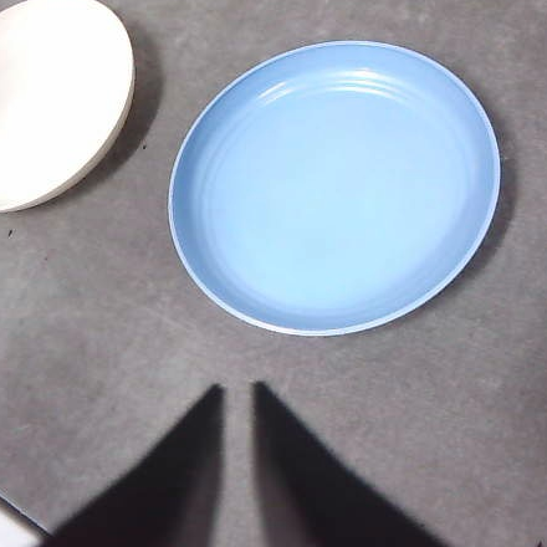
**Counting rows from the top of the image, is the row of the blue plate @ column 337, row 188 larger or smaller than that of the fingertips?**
Smaller.

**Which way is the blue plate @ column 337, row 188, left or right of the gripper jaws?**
Right.

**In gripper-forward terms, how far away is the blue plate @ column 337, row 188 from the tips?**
24.8 centimetres.

